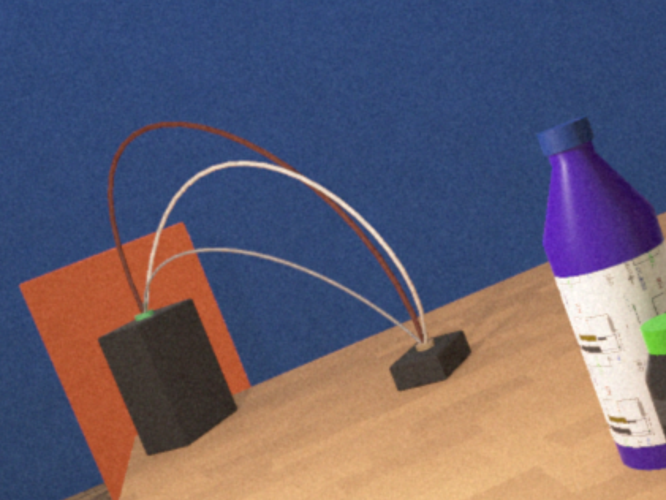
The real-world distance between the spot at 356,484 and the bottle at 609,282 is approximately 28.1 cm.
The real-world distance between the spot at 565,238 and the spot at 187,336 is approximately 64.8 cm.
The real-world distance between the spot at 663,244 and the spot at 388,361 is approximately 57.5 cm.
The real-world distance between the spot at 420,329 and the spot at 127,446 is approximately 177.4 cm.
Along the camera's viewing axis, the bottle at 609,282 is 51.4 cm out.
